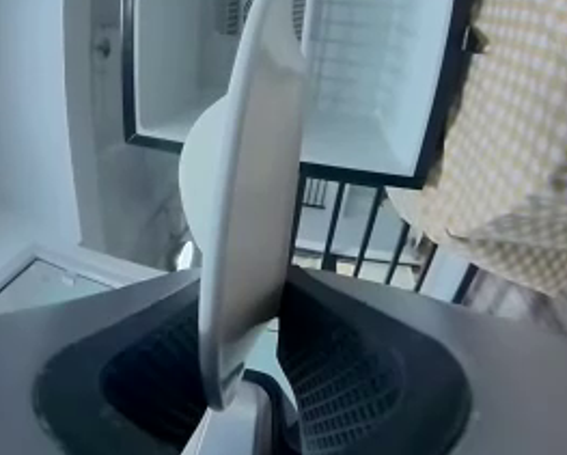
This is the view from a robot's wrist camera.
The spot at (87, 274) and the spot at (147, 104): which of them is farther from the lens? The spot at (87, 274)
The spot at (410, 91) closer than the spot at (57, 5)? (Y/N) Y
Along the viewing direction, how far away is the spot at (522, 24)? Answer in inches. 9.6 inches
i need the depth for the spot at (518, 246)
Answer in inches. 16.8 inches
